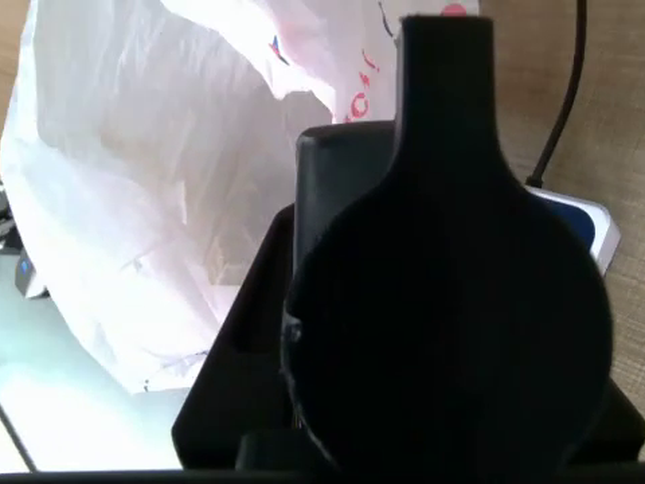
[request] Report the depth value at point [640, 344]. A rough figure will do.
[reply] 21 cm
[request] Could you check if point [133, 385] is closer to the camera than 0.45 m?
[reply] Yes
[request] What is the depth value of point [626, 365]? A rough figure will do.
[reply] 21 cm
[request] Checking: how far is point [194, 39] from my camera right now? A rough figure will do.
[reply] 34 cm
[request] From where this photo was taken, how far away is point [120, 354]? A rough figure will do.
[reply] 27 cm
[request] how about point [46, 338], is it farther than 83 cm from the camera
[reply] Yes
